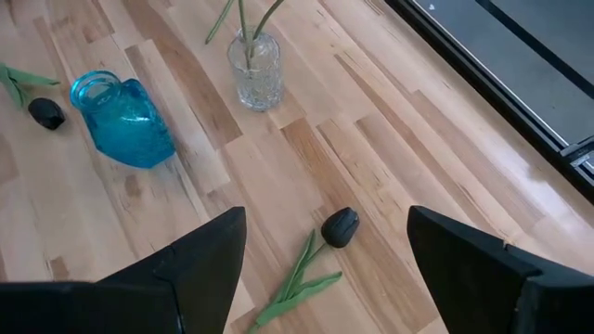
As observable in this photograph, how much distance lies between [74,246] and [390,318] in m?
0.370

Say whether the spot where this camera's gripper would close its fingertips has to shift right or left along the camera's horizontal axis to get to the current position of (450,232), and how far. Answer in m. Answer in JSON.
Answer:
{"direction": "right", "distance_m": 0.030}

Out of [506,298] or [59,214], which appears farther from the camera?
[59,214]

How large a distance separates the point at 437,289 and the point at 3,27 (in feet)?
2.291

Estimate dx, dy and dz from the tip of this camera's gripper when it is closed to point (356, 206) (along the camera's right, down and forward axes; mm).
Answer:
(57, 29, 263)

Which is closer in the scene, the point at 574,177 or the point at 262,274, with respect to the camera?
the point at 262,274

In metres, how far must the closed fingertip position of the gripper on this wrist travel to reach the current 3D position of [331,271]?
0.255

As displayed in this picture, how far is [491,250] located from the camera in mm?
71

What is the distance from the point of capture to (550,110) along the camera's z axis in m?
1.493

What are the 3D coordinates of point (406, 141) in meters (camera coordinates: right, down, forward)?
(0.141, -0.035, 0.406)

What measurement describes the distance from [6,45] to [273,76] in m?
0.437

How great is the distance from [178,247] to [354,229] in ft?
0.938

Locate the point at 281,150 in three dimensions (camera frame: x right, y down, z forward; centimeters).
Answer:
(-2.7, -2.2, 40.0)

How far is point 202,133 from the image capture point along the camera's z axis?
40.9 cm

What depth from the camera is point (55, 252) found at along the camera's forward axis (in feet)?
1.141

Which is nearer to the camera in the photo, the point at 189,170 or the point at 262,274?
the point at 262,274

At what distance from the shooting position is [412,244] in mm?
104

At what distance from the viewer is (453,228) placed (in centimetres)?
8.6

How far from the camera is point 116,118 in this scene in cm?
29.7

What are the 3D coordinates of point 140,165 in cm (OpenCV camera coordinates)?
(-19.6, -0.3, 36.4)

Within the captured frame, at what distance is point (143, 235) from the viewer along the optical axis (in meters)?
0.356

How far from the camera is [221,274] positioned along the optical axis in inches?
3.22

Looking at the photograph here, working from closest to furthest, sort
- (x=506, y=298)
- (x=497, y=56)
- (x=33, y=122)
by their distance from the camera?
(x=506, y=298) → (x=33, y=122) → (x=497, y=56)

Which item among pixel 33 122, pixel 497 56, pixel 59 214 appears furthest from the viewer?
pixel 497 56

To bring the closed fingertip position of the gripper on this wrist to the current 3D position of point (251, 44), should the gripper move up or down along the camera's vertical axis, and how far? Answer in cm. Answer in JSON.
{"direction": "up", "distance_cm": 15.5}

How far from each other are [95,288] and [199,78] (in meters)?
0.448
